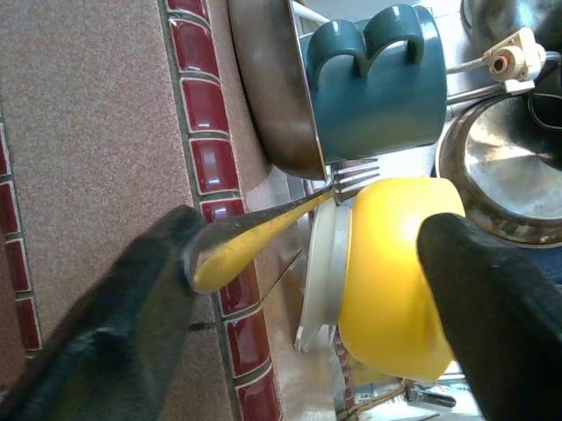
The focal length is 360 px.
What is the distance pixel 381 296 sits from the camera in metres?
0.15

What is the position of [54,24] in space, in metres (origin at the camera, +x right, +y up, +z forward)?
(-0.078, 0.063, 0.122)

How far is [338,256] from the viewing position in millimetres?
163

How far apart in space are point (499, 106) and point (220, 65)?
608mm

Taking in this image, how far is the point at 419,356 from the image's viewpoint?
15.2cm

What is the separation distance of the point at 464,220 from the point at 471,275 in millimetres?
21

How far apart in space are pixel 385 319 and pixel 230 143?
0.10 metres

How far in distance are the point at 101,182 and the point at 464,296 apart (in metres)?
0.11

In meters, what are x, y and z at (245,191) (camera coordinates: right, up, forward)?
(-0.012, 0.005, 0.129)

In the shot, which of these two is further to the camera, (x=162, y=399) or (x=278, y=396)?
(x=278, y=396)

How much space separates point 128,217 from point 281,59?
0.09 m

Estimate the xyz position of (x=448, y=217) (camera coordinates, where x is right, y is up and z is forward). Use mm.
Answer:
(45, -3, 94)

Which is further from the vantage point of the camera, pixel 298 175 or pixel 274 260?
pixel 298 175

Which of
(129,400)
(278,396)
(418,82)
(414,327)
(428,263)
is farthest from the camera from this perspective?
(418,82)

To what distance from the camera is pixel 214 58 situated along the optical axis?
0.406 feet

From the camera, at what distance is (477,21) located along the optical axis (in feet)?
1.96

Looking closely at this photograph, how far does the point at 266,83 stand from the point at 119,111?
67mm

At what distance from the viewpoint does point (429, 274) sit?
0.10 m

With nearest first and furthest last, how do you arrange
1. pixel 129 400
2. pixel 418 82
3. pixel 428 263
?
pixel 129 400
pixel 428 263
pixel 418 82

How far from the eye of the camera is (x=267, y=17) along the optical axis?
154 mm

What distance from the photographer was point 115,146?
0.12 m

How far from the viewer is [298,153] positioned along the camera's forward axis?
0.17 m
